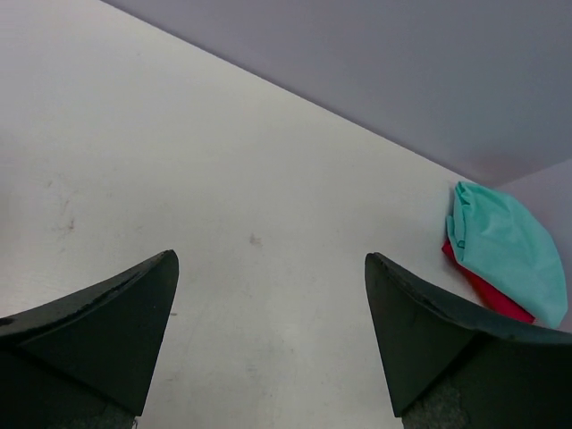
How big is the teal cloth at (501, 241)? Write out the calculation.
Physical span ≈ 24.7 cm
Edge pixels: (453, 207), (565, 286)
Span in pixels = √((565 − 453)² + (286 − 207)²) = 137 px
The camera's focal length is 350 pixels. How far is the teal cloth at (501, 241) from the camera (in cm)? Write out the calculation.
Distance = focal length × physical span / span in pixels = 350 × 24.7 / 137 = 63.1 cm
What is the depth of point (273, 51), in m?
0.481
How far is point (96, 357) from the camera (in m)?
0.086
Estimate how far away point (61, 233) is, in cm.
31.3
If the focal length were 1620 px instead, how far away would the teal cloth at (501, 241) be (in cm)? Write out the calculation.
Distance = focal length × physical span / span in pixels = 1620 × 24.7 / 137 = 292.1 cm
